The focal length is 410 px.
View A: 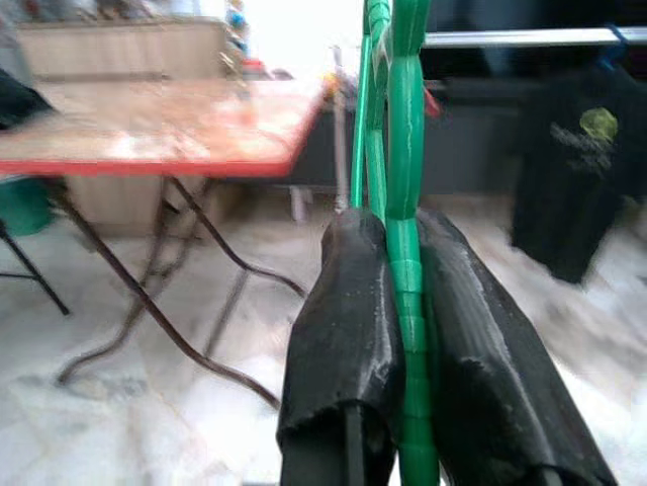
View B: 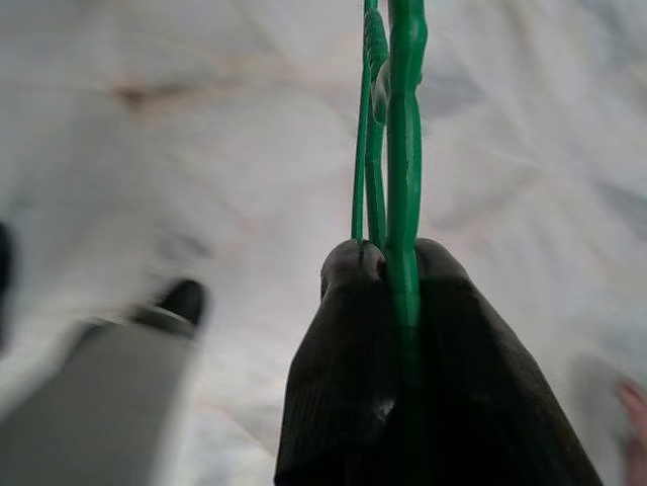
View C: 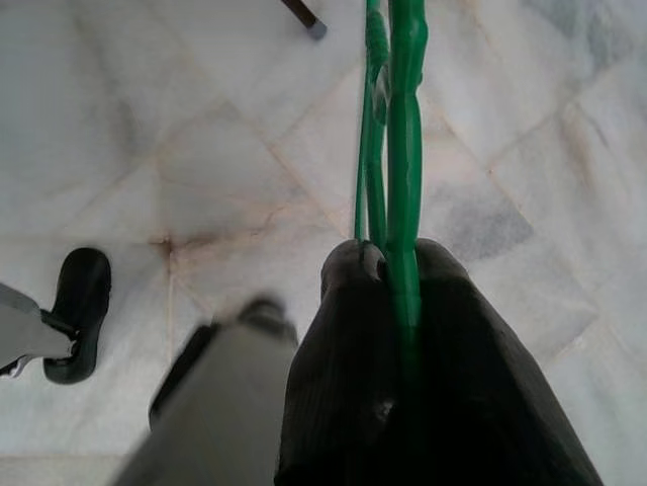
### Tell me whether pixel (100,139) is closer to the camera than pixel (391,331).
No

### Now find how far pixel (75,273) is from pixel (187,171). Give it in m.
0.210m

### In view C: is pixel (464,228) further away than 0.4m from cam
Yes

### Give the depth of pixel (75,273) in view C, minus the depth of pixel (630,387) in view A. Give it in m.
-0.460m

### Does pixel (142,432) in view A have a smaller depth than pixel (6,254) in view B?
No

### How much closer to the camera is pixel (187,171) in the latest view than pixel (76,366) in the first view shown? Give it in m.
0.419m

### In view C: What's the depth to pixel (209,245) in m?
0.614m

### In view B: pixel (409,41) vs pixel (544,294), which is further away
Pixel (544,294)

